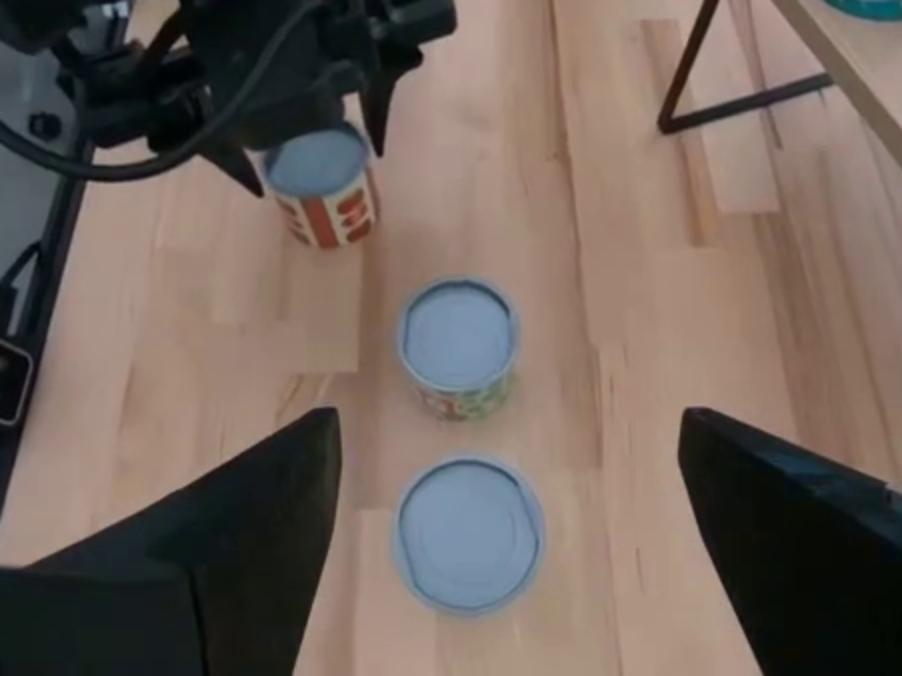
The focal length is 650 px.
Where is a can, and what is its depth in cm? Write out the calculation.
Position in the image: (457, 327)
Endpoints: (459, 279), (459, 419)
Apparent size = 419 - 279 = 140 px
Physical size ≈ 7.6 cm
Distance = focal length * physical size / apparent size = 650 * 7.6 / 140 = 35.3 cm
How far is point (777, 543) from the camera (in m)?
0.080
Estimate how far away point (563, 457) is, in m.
0.364
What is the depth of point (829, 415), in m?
0.370
